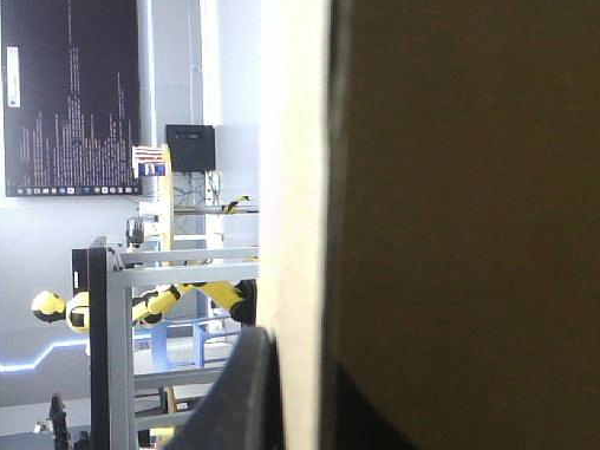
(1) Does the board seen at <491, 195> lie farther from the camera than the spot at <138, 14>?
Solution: Nope.
